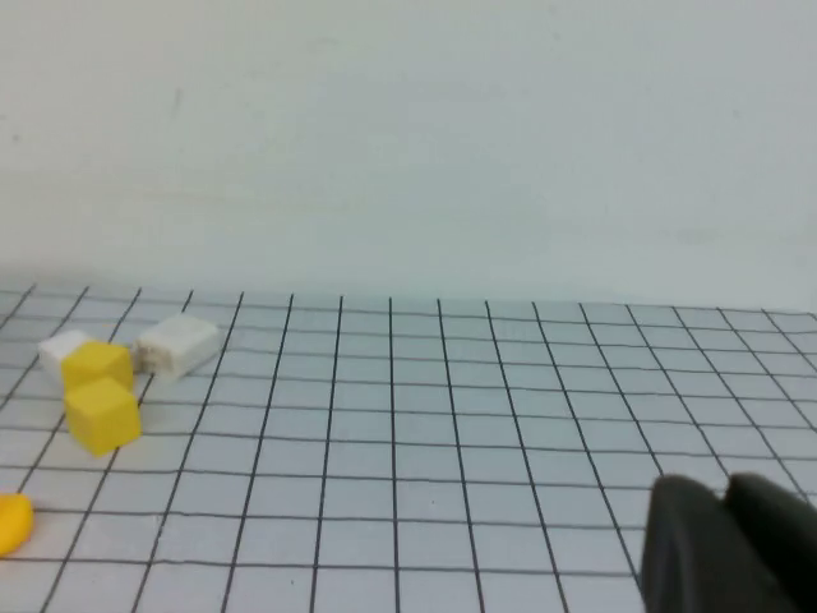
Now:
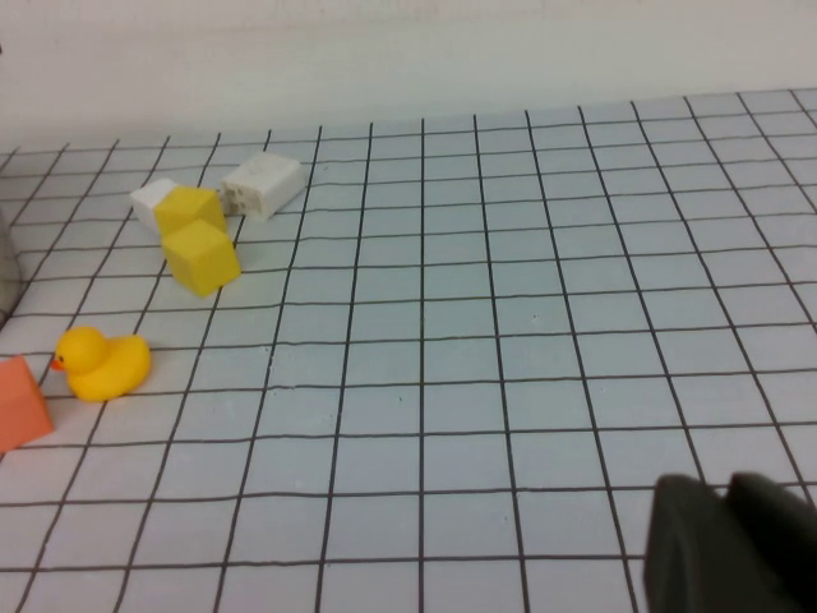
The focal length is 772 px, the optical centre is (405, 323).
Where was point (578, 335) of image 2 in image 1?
[474, 524]
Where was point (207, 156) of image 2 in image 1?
[124, 310]
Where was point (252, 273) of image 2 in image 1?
[153, 435]
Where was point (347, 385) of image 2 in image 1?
[238, 563]
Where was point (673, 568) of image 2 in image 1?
on the gripper
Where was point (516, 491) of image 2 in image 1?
out of view
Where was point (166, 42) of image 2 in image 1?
[100, 201]
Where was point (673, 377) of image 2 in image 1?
[560, 574]
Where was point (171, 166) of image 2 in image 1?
[86, 317]
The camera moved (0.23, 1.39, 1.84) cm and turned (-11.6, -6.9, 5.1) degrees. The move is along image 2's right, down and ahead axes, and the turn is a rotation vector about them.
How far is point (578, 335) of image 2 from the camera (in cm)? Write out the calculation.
Same point in image 1: (474, 524)
Lens distortion: small
With the camera's turn undone = (474, 524) rotated by (11.6, 6.9, -5.1) degrees = (576, 355)
Shift in y = 355 − 335 = 20 px
Pixels from centre = 355 − 323 = 32 px
Depth = (focal length × move down − pixels from centre × move ahead) / shift = (772 × 1.39 − 32 × 1.84) / 20 = (1073.08 − 58.88) / 20 = 1014.2 / 20 = 50.7 cm
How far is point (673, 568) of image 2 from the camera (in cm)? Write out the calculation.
Same point in image 1: it moves with the camera, so can't triangulate
Depth ≈ 10.1 cm
